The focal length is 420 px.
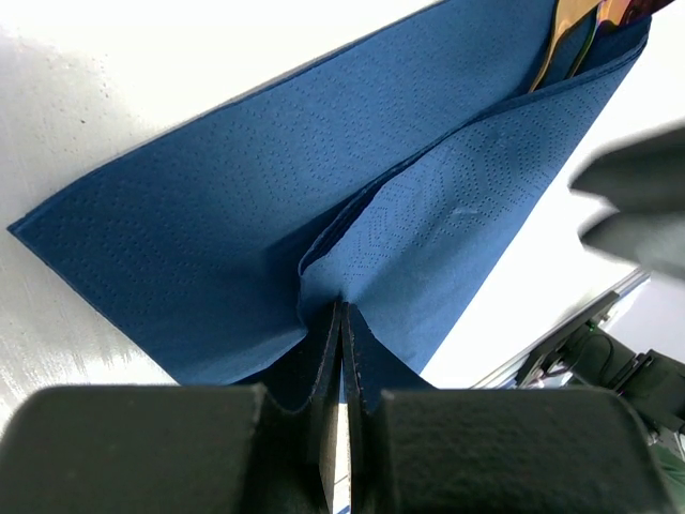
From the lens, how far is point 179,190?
8.7cm

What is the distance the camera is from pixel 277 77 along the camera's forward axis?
8.5 cm

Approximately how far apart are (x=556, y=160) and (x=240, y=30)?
131mm

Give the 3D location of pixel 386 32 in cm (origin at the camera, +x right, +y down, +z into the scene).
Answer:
(1.3, -5.0, 9.2)

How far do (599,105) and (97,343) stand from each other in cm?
17.9

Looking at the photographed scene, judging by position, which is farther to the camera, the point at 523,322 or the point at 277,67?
the point at 523,322

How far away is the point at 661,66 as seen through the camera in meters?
0.20

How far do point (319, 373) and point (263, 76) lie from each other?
0.06 metres

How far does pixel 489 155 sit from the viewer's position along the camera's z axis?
14.0 centimetres

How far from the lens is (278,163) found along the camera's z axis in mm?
97

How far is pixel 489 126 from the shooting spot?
0.13m

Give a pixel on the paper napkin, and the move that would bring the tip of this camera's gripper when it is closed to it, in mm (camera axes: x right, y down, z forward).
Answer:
[214, 214], offset (-25, -27, -54)

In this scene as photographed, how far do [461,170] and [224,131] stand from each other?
84 mm

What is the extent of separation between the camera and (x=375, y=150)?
0.11m

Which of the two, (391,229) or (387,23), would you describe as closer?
(387,23)

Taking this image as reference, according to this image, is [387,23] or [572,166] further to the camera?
[572,166]

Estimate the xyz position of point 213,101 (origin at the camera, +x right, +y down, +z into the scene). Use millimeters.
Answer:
(-22, -30, 80)

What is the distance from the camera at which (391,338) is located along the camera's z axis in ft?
0.59
